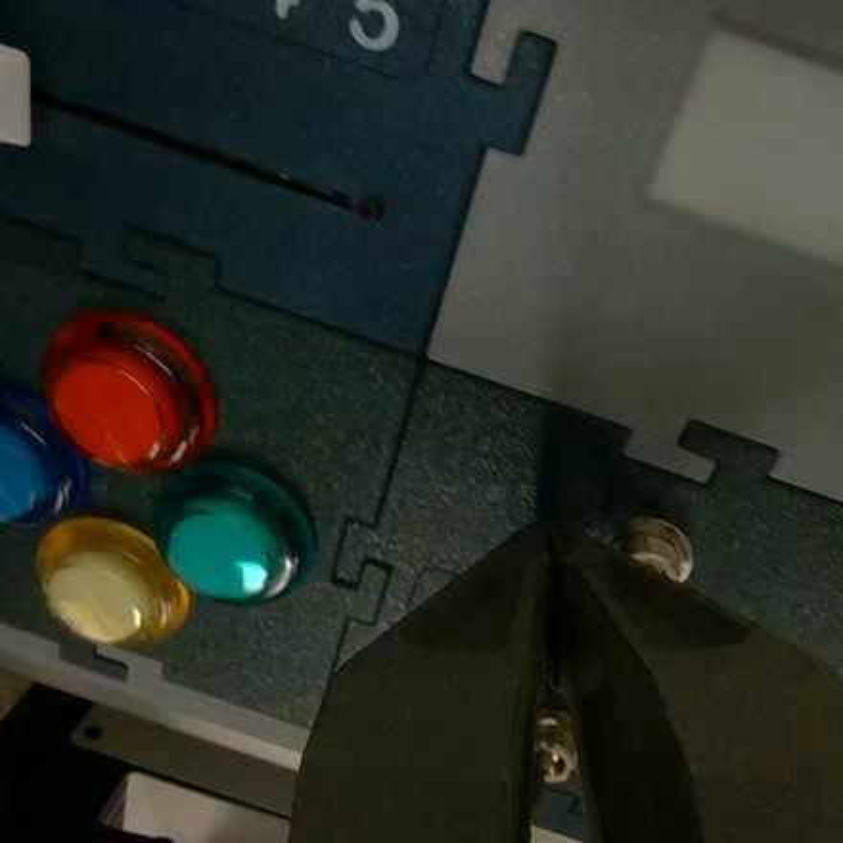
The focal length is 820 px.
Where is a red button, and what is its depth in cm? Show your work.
Location: (125, 374)
Edges: (46, 391), (211, 391)
Span in pixels = 211 − 46 = 165 px
Real span ≈ 2.8 cm
Distance from the camera = focal length × real span / span in pixels = 820 × 2.8 / 165 = 13.9 cm
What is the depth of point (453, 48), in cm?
11.5
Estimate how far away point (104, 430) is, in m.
0.144
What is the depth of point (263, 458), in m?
0.153
